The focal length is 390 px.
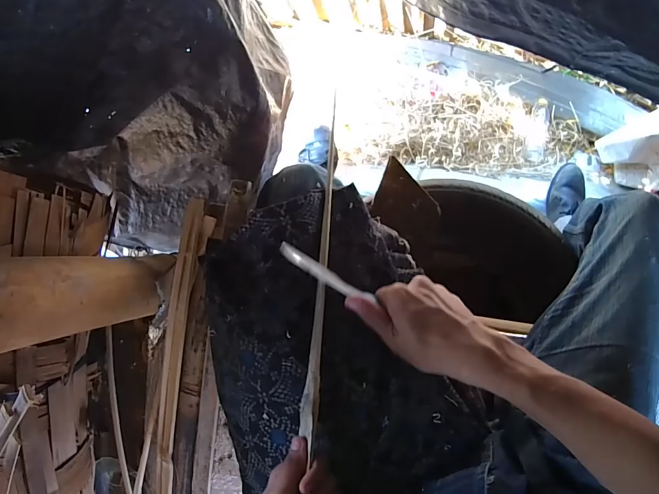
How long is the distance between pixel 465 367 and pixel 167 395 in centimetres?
40.2

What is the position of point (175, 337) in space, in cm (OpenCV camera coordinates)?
(-20.6, 11.9, 48.5)

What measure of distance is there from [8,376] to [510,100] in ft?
4.04

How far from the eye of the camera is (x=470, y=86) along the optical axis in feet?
3.26

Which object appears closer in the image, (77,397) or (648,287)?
(648,287)

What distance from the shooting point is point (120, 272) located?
0.39 meters

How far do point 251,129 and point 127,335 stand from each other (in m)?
0.38

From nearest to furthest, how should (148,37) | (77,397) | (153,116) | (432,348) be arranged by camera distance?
(432,348) → (148,37) → (77,397) → (153,116)

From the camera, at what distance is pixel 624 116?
89.6 cm

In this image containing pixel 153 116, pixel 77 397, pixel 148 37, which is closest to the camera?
pixel 148 37

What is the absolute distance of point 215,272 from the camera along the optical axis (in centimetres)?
40.8

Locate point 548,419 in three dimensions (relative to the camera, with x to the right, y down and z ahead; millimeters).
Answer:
(178, 137, 260)

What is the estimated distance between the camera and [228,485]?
1.607 ft

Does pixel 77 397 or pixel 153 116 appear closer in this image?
pixel 77 397

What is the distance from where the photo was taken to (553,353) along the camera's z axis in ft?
1.22

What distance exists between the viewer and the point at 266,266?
38.8 cm

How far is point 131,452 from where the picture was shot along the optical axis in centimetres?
52.2

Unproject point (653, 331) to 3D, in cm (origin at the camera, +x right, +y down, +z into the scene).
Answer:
(35.0, 8.4, 30.8)

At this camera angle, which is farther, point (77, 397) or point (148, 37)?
point (77, 397)

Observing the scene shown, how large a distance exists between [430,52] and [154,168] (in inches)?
31.69

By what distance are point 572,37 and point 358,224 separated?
43.9 cm

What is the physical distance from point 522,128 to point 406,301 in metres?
0.88

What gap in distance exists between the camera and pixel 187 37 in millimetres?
372
